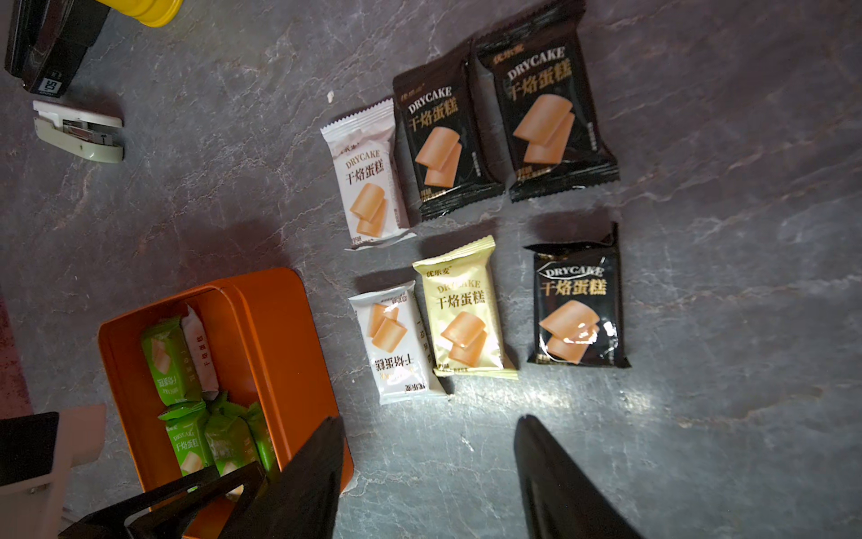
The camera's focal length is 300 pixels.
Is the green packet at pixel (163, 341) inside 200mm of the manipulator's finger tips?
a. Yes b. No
b. No
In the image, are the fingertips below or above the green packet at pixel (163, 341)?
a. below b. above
a. below
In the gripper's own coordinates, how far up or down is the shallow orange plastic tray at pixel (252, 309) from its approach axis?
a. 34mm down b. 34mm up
a. 34mm down
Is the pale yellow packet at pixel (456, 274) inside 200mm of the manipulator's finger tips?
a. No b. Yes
b. Yes
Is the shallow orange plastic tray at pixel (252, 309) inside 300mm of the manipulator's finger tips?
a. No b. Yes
b. Yes
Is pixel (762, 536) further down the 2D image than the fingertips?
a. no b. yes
b. yes
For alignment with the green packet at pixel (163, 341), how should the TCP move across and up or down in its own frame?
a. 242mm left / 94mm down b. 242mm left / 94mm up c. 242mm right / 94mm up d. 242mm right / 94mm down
a. 242mm left / 94mm down
